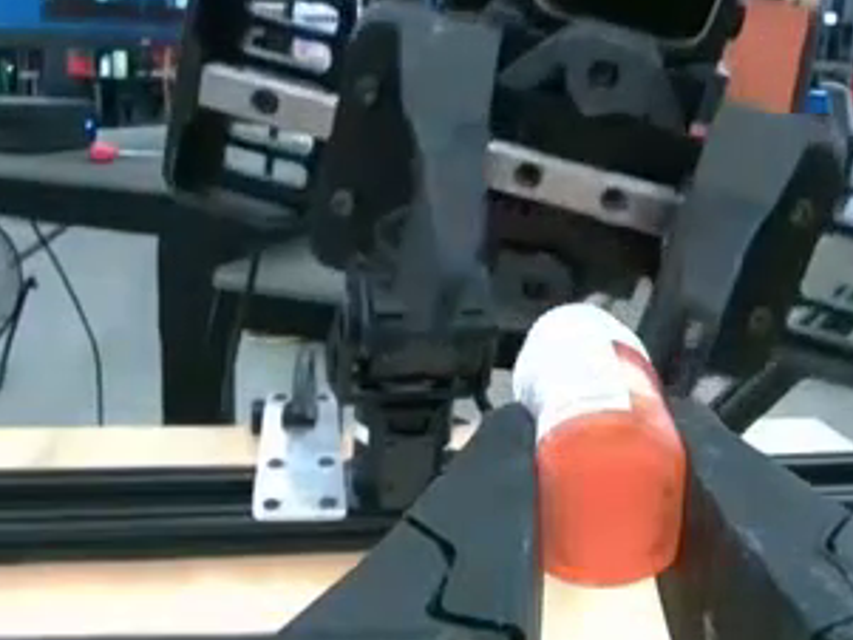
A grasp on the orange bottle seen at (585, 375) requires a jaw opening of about 1.4 centimeters.
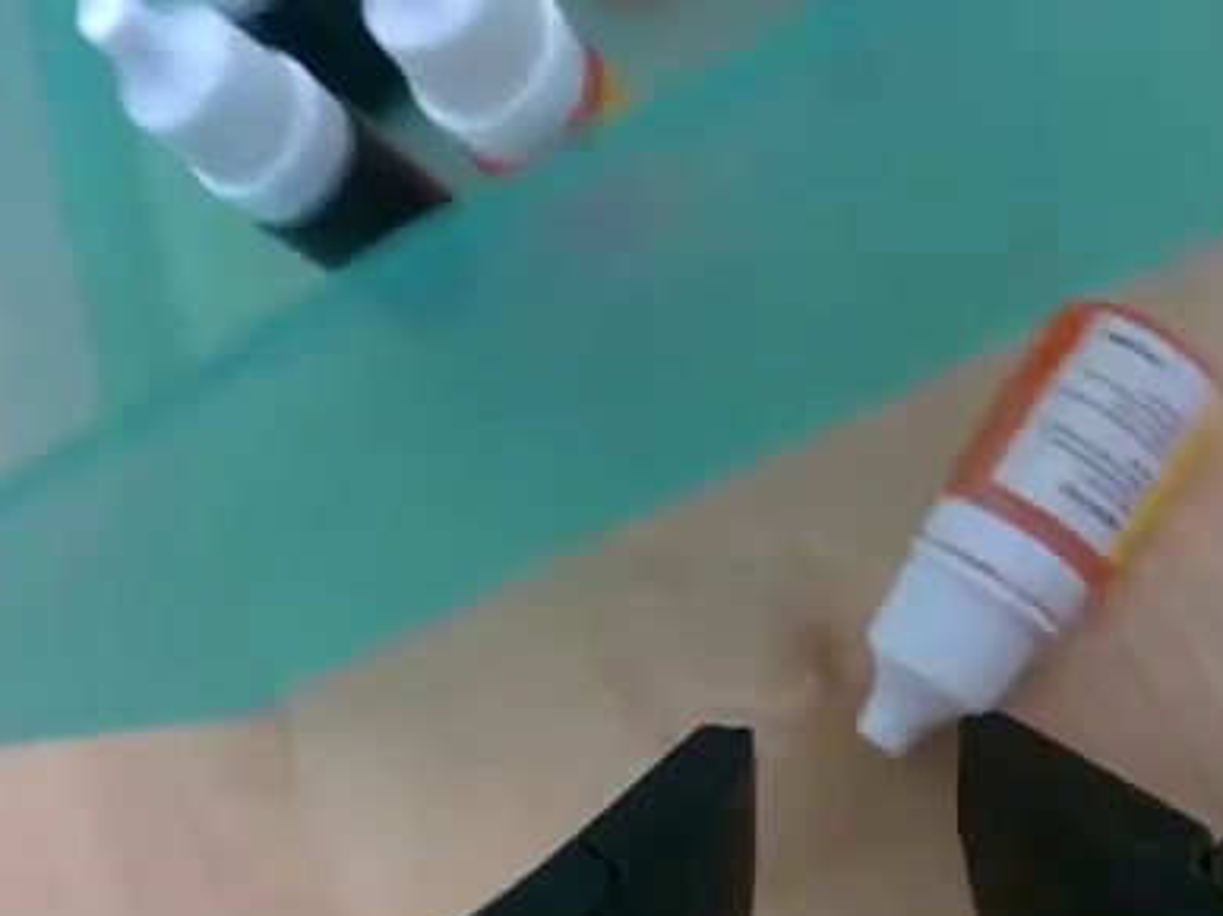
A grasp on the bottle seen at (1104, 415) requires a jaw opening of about 1.8 centimeters.
